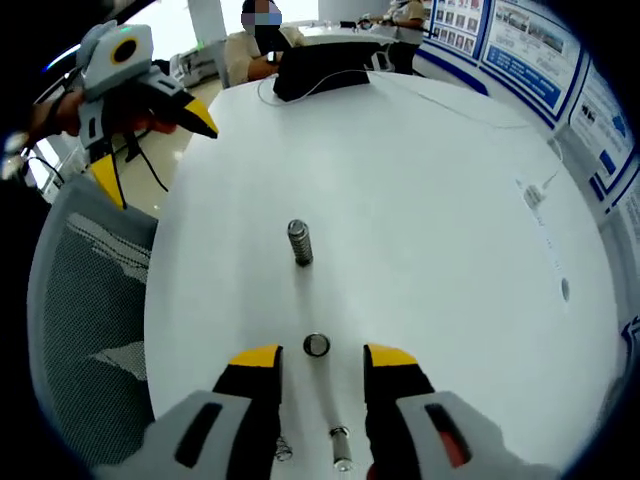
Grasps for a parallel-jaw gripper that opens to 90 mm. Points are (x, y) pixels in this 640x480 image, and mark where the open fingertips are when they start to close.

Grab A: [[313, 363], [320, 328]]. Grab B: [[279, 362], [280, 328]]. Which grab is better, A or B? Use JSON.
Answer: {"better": "A", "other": "misses"}

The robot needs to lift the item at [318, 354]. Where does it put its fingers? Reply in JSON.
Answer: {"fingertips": [[310, 323], [324, 368]]}

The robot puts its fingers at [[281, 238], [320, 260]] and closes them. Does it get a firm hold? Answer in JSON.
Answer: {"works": true}

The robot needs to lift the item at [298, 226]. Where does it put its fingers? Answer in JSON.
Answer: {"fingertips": [[279, 252], [324, 240]]}

